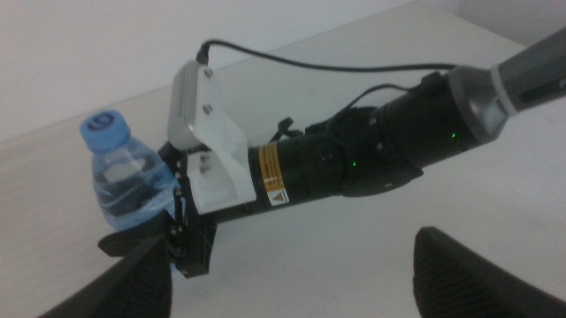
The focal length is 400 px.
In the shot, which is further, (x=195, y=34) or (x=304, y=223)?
(x=195, y=34)

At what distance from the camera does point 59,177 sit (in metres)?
0.500

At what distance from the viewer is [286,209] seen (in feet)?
1.462

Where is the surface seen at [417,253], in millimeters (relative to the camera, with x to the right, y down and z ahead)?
(37, 26, 114)

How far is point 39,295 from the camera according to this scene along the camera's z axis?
0.382 m

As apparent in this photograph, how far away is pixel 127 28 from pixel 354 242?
409 millimetres

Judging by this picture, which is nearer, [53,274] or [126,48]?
[53,274]

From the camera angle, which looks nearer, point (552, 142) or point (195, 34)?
point (552, 142)

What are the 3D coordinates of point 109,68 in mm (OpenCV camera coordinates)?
(-249, -130, 561)

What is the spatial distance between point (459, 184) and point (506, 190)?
0.163 feet

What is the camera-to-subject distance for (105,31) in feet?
1.738

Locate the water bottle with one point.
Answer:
(128, 180)

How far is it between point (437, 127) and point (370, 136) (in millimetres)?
48

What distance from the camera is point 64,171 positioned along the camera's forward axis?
506 millimetres

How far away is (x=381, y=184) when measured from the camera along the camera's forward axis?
0.994 feet

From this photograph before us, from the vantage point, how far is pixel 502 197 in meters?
0.445

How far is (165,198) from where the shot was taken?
1.037ft

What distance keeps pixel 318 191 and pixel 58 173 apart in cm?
36.5
